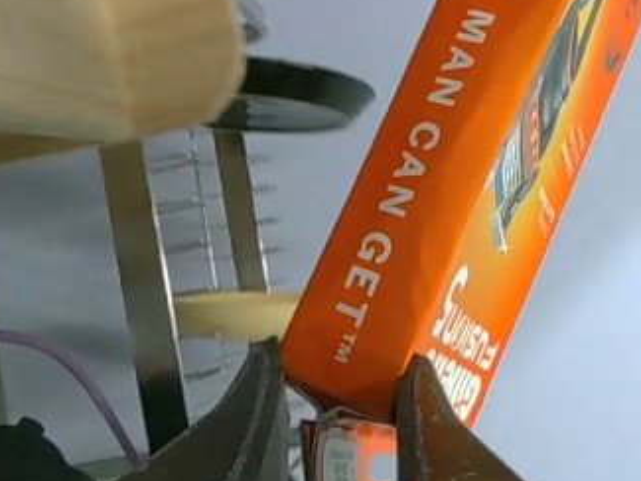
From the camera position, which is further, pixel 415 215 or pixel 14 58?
pixel 14 58

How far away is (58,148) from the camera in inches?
14.05

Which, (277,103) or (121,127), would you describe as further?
(277,103)

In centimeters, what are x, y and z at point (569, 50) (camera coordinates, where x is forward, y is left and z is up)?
(16.0, -5.2, 4.0)

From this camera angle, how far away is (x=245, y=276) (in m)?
0.74

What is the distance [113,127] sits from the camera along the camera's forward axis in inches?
13.17

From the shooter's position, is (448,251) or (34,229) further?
(34,229)

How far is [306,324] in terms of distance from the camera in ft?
0.45

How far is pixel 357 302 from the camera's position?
0.14 metres

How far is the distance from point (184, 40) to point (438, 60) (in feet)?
0.72

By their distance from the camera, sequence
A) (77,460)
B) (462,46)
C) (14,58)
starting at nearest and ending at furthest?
(462,46) < (14,58) < (77,460)

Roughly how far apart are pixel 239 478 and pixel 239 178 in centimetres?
67.3

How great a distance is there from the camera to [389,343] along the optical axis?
13.2 cm

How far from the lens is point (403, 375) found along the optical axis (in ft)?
0.42

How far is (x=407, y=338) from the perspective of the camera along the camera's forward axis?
133mm

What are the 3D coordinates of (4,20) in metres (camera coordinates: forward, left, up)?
(0.264, 0.103, 0.072)

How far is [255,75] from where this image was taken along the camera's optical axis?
54.0 centimetres

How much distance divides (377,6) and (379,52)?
49 mm

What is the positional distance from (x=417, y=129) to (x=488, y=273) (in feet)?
0.11

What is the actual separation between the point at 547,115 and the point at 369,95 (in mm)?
464

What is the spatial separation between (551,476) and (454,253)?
78.5 cm

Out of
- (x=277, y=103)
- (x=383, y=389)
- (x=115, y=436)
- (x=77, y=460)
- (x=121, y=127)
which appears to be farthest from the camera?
(x=77, y=460)

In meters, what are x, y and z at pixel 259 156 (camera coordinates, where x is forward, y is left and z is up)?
(0.838, 0.064, 0.089)
